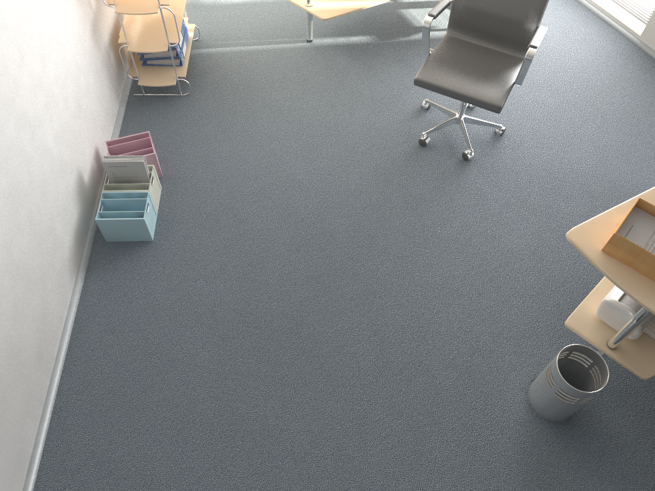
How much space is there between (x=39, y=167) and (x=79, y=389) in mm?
1002

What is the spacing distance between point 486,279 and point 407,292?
428 millimetres

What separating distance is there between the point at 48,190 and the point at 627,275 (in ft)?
8.03

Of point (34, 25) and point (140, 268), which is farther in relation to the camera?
point (140, 268)

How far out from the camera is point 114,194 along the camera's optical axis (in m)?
2.98

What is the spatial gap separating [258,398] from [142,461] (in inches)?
21.4

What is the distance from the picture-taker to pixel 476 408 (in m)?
2.56

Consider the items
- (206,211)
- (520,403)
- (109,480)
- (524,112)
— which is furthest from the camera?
(524,112)

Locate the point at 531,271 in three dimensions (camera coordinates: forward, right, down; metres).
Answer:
(2.98, 1.07, 0.14)

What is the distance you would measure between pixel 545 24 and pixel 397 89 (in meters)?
1.37

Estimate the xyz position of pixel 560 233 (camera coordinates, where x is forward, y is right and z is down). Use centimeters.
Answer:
(312, 128, -7)

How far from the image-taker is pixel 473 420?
8.29 ft

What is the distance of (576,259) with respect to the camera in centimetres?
303

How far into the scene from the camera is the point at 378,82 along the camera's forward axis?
380cm

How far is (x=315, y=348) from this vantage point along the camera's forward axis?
2703 mm

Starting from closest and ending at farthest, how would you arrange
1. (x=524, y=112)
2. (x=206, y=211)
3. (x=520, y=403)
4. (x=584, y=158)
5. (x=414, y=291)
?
(x=520, y=403)
(x=414, y=291)
(x=206, y=211)
(x=584, y=158)
(x=524, y=112)

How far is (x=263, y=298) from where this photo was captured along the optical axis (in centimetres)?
285

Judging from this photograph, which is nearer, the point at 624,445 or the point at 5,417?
the point at 5,417

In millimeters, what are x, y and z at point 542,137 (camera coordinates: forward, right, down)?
(3541, 1340, -677)

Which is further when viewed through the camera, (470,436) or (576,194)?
(576,194)

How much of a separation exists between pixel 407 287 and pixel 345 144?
3.43 ft

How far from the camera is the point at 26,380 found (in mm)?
2340

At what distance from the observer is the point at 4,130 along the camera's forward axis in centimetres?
219
